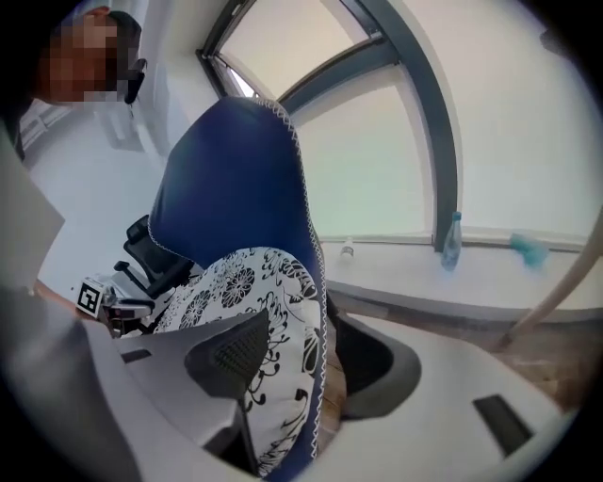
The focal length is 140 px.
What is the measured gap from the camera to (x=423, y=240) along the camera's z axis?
571mm

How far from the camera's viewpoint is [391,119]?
45.1 centimetres

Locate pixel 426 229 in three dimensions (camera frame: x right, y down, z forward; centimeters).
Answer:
(62.2, -5.8, 58.2)

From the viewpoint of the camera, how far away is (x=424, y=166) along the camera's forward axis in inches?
18.65

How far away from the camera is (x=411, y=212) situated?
602mm

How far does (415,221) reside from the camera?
1.986 ft

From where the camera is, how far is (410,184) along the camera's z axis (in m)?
0.551

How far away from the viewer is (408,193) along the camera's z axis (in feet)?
1.882

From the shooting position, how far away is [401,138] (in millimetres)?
474

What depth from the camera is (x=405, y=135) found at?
45.7 centimetres
